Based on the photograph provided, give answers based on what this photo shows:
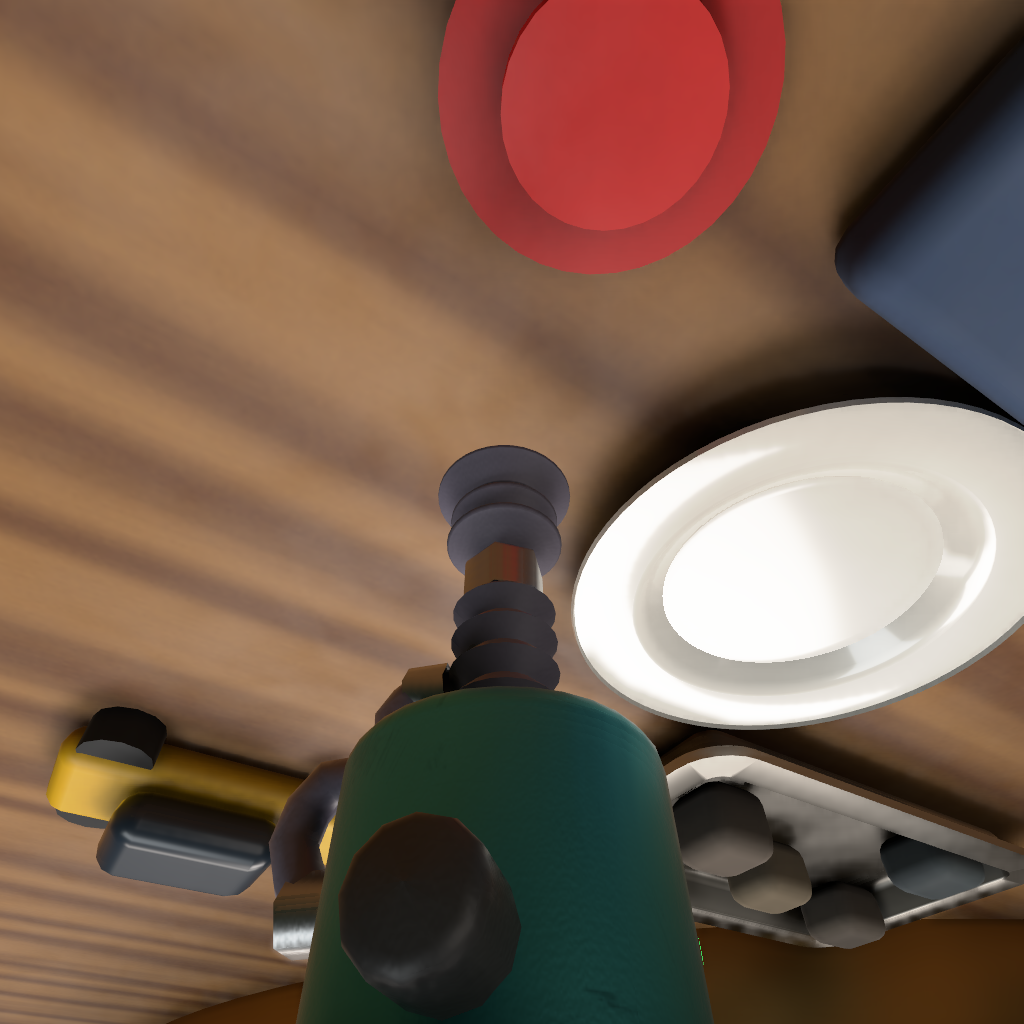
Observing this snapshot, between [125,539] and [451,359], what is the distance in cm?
11.6

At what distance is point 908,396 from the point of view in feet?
0.54

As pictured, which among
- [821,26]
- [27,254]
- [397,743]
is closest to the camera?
[397,743]

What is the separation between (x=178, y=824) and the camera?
0.25 meters

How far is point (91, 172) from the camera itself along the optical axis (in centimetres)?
12.9

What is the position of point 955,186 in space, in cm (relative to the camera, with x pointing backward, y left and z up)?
(-11.4, -7.7, 5.7)

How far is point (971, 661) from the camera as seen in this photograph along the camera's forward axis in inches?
8.45

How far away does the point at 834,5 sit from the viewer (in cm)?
11.3

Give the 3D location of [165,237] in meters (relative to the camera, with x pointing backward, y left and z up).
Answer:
(-0.138, 0.073, 0.058)

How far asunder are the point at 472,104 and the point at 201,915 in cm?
47.1

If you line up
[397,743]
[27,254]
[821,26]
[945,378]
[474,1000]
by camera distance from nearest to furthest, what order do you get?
[474,1000] < [397,743] < [821,26] < [27,254] < [945,378]

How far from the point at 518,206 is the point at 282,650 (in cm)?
17.1

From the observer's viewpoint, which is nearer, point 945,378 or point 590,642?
point 945,378

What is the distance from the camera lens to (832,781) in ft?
0.85

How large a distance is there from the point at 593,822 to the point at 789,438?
121 millimetres

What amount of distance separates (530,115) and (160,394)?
11.1 centimetres

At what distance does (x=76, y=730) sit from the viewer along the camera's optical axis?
0.837ft

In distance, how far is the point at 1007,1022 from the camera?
37.9 cm

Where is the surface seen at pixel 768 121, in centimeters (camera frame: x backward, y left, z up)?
(-11.7, -4.6, 7.0)

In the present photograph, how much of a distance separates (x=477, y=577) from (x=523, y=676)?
0.070ft

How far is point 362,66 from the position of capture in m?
0.12

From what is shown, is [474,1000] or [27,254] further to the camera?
[27,254]

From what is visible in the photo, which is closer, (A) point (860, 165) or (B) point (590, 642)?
(A) point (860, 165)
